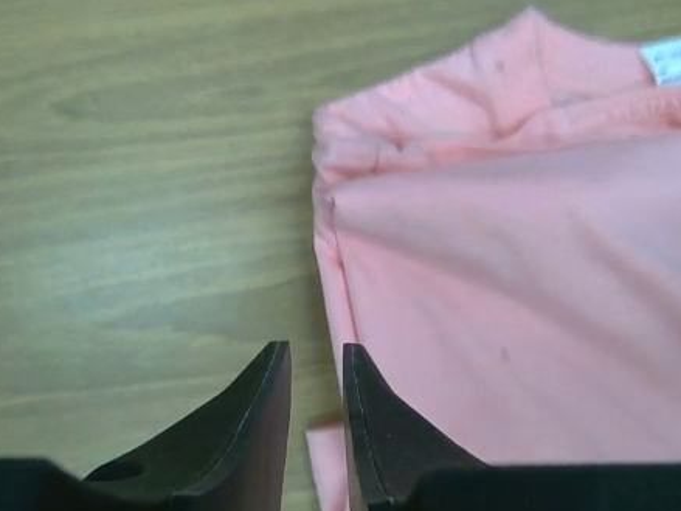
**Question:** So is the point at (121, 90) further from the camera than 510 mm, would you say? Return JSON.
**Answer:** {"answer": false}

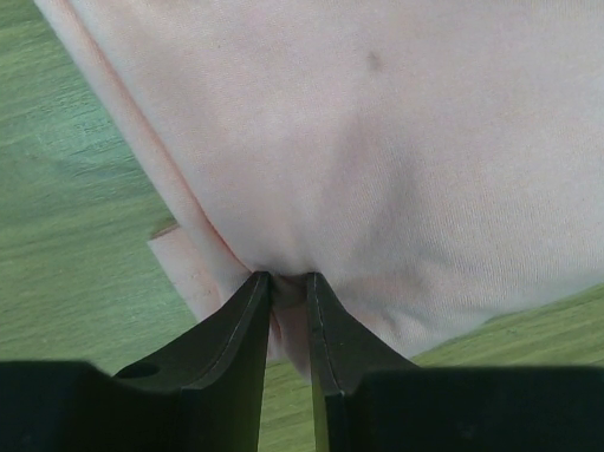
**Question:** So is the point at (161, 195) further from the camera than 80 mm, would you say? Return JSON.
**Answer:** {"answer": true}

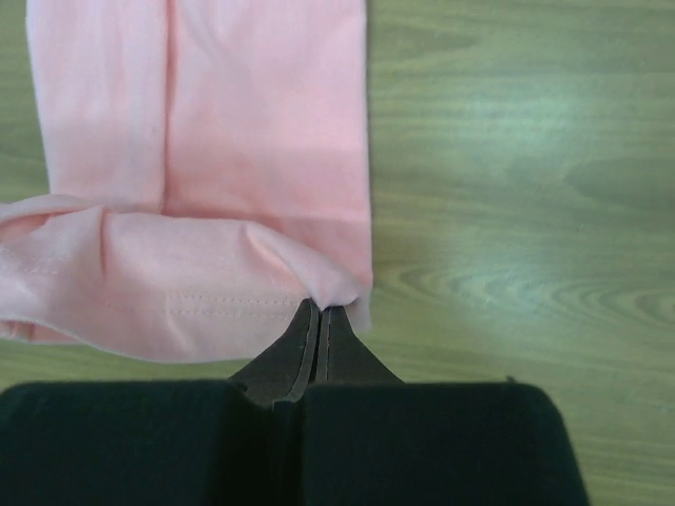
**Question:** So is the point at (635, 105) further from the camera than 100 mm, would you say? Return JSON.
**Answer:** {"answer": true}

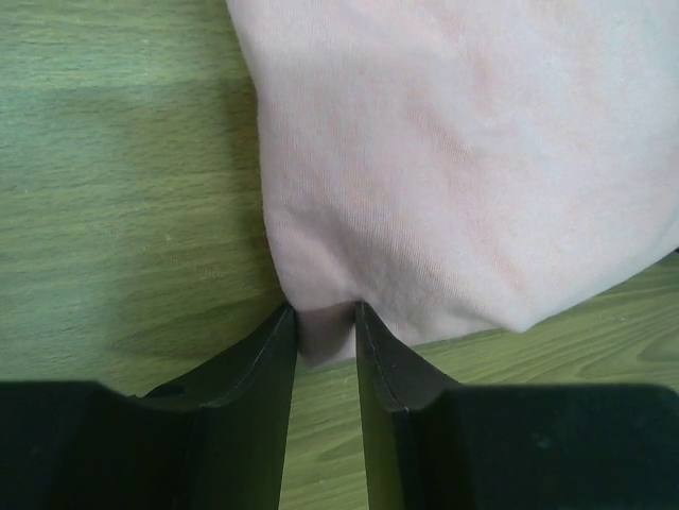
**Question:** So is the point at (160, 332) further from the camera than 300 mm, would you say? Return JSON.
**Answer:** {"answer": false}

